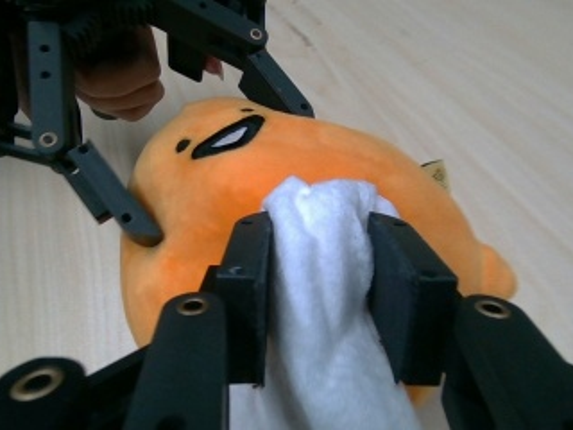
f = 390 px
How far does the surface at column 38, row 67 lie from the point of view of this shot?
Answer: 0.127 metres
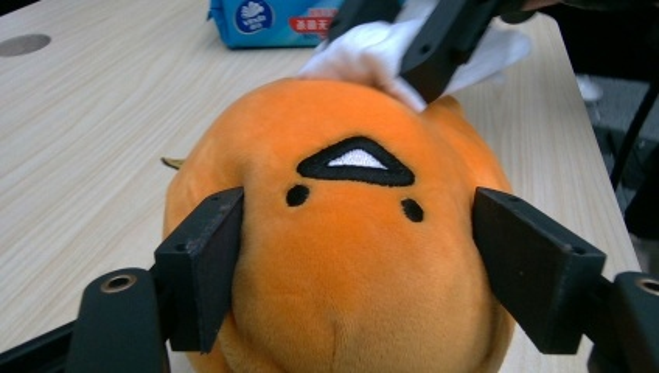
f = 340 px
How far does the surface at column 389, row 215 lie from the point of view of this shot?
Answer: 0.073 metres
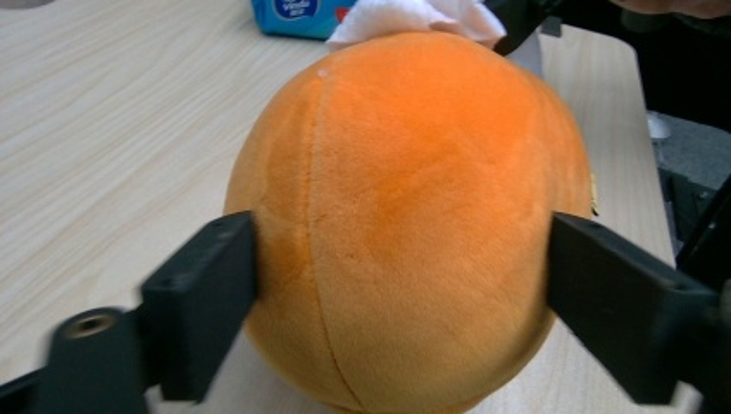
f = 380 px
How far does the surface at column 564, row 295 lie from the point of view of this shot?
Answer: 0.084 metres
